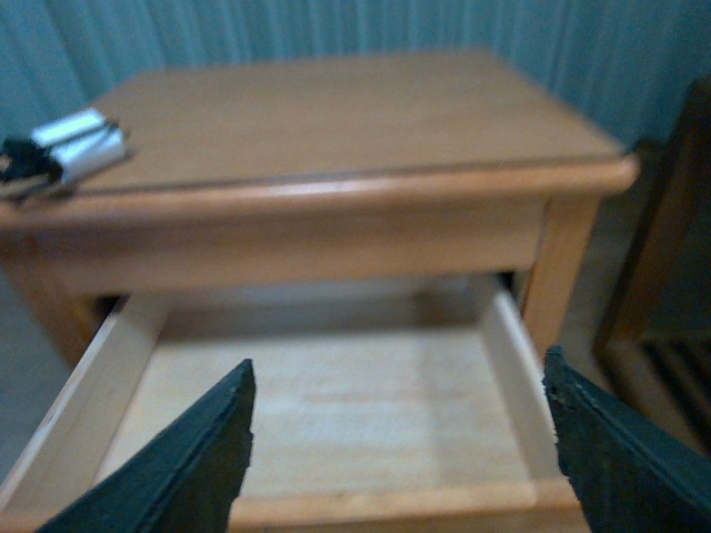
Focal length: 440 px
1. Of the two, the surface at <564, 363> and the surface at <530, 198>, which one is farther back?
The surface at <530, 198>
2. Checking: how far is the surface at <234, 449> from my camera right now?
8.5 cm
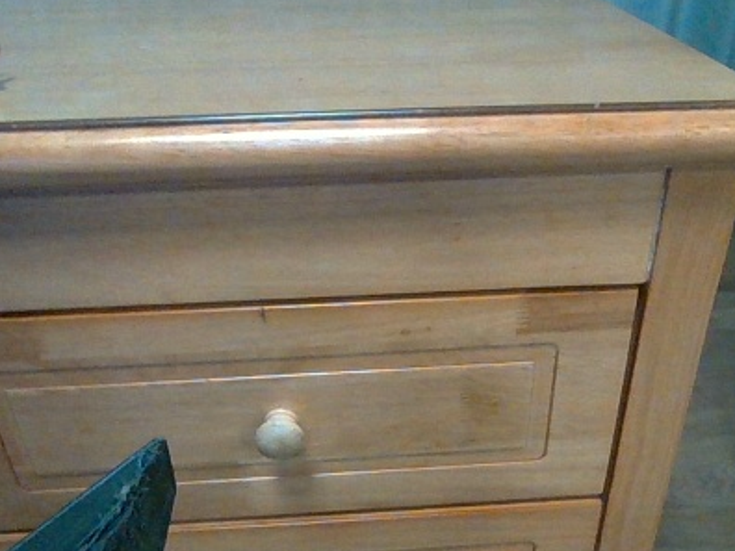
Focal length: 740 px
3. Checking: how far is the surface at <128, 214> from my camera right now?
32.7 cm
